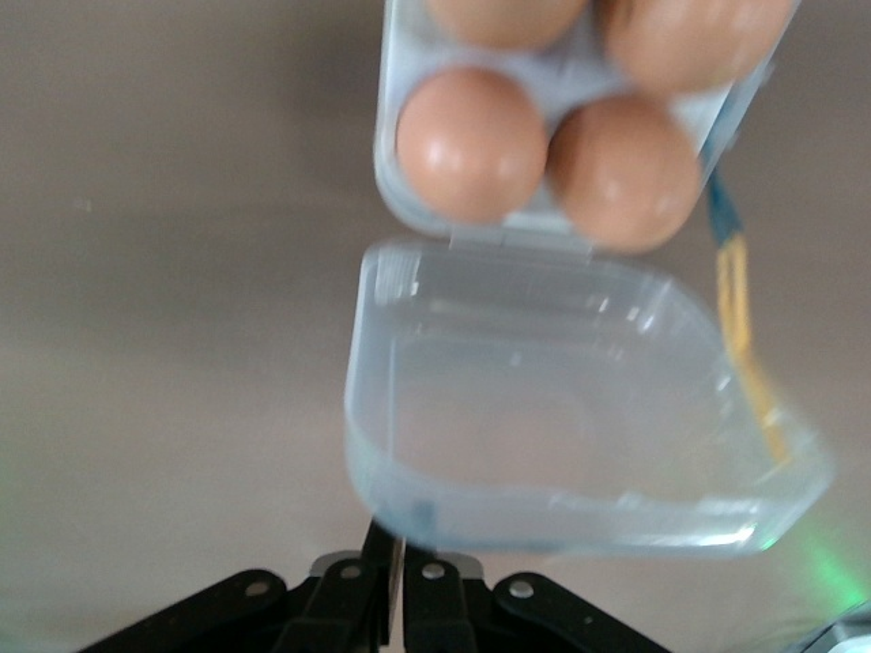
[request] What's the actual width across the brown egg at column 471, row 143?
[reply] About 4.2 cm
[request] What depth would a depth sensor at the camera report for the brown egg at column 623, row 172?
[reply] About 14.5 cm
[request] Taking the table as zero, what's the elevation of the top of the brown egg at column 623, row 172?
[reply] About 5.5 cm
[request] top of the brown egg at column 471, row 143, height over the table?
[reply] About 5.2 cm
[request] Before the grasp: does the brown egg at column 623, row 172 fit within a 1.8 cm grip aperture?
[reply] No
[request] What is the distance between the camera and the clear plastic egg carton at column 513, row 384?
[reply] About 22.6 cm
